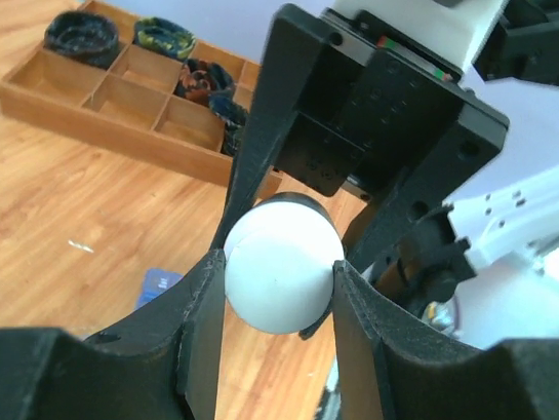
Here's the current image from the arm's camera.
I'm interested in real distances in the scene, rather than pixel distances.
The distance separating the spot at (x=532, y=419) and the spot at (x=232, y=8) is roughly 766 mm.
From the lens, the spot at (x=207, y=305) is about 96 mm away.
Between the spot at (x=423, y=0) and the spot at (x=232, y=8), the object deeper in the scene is the spot at (x=232, y=8).
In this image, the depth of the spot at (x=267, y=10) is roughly 675 mm.
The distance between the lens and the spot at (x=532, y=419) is 29 mm.
